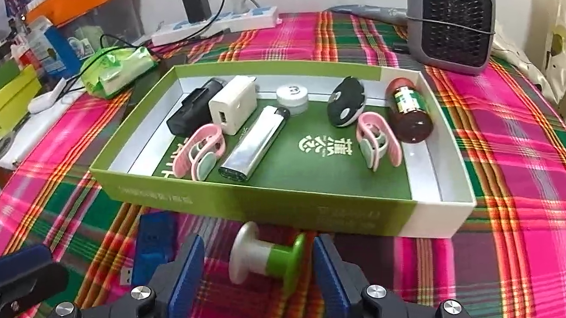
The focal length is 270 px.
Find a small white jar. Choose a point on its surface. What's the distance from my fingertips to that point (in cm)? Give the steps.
Where the fingertips would meet: pixel (257, 246), depth ~ 12.9 cm
Small white jar: pixel (293, 98), depth ~ 21.0 cm
Ahead = object depth - fingertip depth = 21.0 - 12.9 = 8.1 cm
Right of the fingertips ~ 2.9 cm
Down from the fingertips ~ -9.6 cm
Straight-line distance = sqrt(ahead**2 + right**2 + down**2) = sqrt(8.1**2 + 2.9**2 + (-9.6)**2) = 12.9 cm
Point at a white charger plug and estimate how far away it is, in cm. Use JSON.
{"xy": [234, 109], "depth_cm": 20.0}
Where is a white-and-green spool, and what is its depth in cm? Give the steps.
Location: (266, 262)
Opposite edges: (231, 250), (298, 265)
Span in the image = sqrt((298 - 231)**2 + (265 - 250)**2) = 69 px
True span ~ 3.2 cm
Distance from the camera = focal length * true span / span in the image = 270 * 3.2 / 69 = 12.5 cm
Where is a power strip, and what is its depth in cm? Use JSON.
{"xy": [218, 25], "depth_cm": 43.9}
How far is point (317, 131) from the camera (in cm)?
20.6
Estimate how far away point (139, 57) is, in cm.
32.9
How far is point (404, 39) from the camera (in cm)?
33.6
